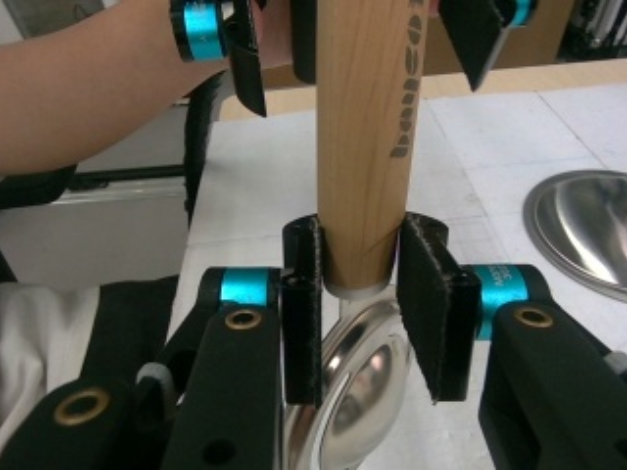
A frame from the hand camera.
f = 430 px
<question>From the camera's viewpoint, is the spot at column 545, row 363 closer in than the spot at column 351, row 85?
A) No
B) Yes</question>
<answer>B</answer>
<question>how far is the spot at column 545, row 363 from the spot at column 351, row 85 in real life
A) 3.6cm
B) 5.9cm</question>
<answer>B</answer>
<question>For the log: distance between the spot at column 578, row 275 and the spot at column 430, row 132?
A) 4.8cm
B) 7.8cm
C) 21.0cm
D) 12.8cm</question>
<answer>C</answer>
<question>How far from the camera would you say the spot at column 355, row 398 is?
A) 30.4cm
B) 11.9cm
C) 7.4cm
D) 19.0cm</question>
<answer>B</answer>
